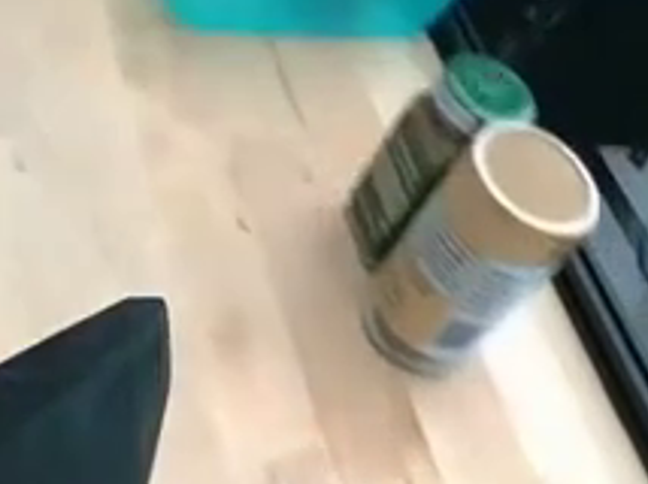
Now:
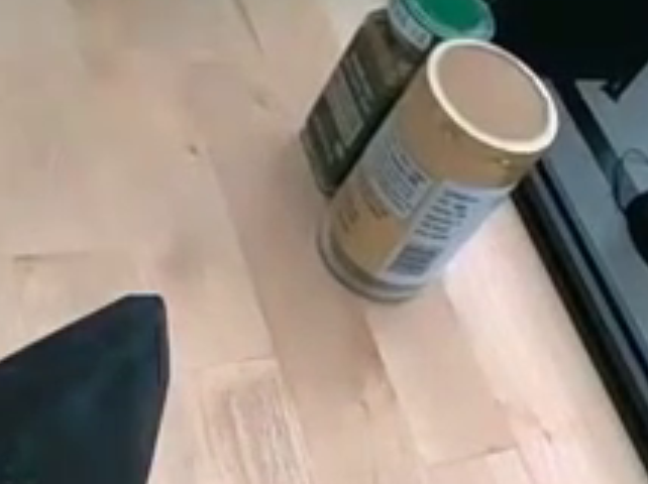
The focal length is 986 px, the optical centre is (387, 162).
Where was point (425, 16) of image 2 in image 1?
[470, 100]
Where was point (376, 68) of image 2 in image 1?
[422, 148]
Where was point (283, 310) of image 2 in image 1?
[328, 383]
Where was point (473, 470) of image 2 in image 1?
out of view
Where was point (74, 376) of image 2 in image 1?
on the gripper
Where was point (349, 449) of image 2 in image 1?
out of view
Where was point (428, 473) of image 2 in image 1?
out of view
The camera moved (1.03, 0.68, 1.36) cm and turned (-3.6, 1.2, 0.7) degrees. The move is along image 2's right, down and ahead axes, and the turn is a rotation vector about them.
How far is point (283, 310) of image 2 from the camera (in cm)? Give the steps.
Match in image 1: (328, 383)
Lens distortion: small
Corrected for the turn = (328, 383) rotated by (3.6, -1.2, -0.7) degrees = (310, 320)
Disparity in x = 310 - 283 = 27 px
Pixels from centre = 310 - 387 = -77 px
Depth = (focal length * move right - pixels from centre * move ahead) / disparity = (986 * 1.03 - (-77) * 1.36) / 27 = (1015.58 - (-104.72)) / 27 = 1120.3 / 27 = 41.5 cm
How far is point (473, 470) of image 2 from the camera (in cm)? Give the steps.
Match in image 1: out of view, so can't triangulate
Depth by eye ~ 40.3 cm
